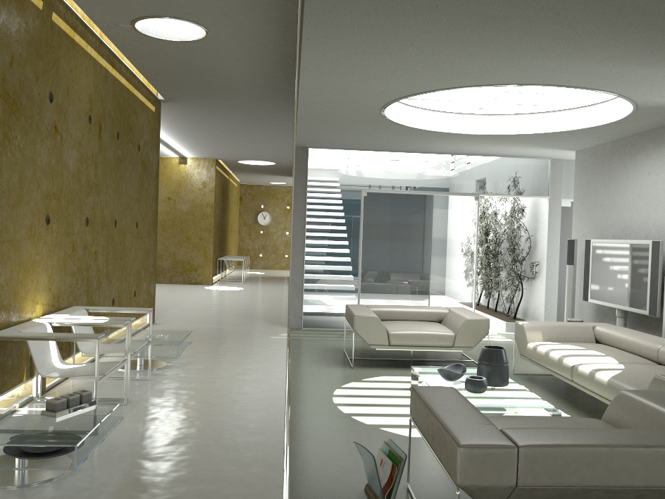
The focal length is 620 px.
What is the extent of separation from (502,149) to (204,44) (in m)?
4.45

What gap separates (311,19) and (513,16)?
1.19 metres

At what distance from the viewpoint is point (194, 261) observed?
640 inches

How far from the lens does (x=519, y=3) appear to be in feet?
11.2

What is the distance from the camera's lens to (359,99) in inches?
233

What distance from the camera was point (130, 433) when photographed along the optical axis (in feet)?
14.0

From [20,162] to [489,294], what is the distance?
8536 mm

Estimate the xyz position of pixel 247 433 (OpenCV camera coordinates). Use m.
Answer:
(-0.59, 1.28, 4.37)

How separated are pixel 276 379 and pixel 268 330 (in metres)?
3.08

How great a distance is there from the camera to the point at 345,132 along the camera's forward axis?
25.6 feet

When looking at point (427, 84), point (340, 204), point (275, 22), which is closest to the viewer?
point (427, 84)

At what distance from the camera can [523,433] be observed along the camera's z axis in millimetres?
2681

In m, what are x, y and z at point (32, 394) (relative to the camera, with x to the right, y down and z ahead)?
(-2.42, 1.17, 5.05)

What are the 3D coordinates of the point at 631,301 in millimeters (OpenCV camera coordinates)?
(3238, 561, 6755)

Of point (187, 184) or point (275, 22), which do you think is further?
point (187, 184)

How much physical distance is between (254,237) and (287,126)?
13.5 metres

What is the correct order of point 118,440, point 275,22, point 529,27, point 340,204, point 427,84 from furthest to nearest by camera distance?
point 340,204 → point 275,22 → point 427,84 → point 118,440 → point 529,27

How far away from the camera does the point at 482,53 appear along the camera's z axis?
4.33m

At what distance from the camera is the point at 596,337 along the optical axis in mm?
6312

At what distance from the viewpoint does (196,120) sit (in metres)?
10.8

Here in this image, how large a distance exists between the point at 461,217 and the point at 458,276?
0.90 meters

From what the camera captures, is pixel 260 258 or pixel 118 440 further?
pixel 260 258

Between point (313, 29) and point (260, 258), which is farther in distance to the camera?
point (260, 258)
